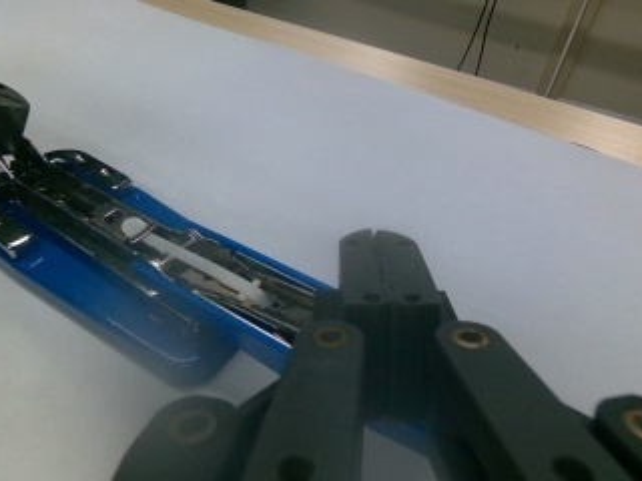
| viewer distance to the surface at x=382, y=63 (cm) | 37.9 |
| line length the surface at x=171, y=233 to the staple channel at x=173, y=263 (cm) | 1.4 |
| 3D dist the surface at x=187, y=443 to the surface at x=382, y=63 (cm) | 38.1 |
| the staple channel at x=173, y=263 depth from viewpoint (cm) | 13.5 |
| more distant of the surface at x=171, y=233 / the surface at x=474, y=147 | surface at x=474, y=147 |
| the surface at x=187, y=443 depth from viewpoint (cm) | 4.9 |
| distance from camera to the surface at x=568, y=223 (cm) | 20.1 |
